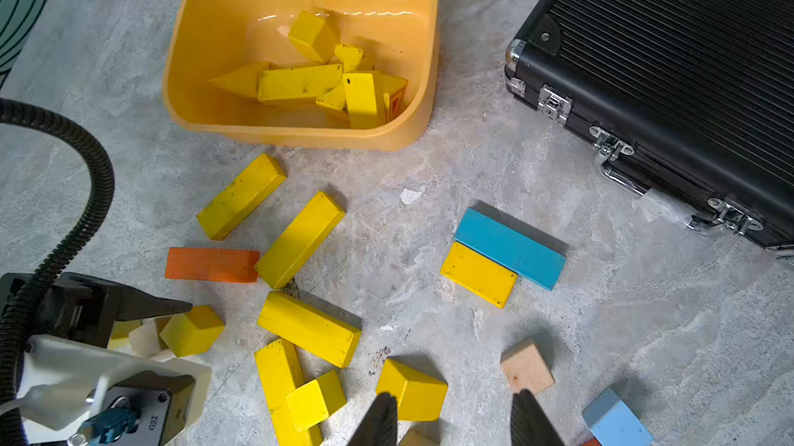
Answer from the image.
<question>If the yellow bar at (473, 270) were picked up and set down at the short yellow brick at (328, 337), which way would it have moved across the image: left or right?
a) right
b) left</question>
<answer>b)</answer>
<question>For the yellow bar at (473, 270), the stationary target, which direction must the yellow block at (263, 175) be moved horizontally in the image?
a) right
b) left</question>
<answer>a)</answer>
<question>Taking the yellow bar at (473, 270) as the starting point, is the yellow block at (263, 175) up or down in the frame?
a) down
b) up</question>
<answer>b)</answer>
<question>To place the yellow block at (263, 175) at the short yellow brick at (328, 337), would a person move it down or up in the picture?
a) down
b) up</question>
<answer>a)</answer>
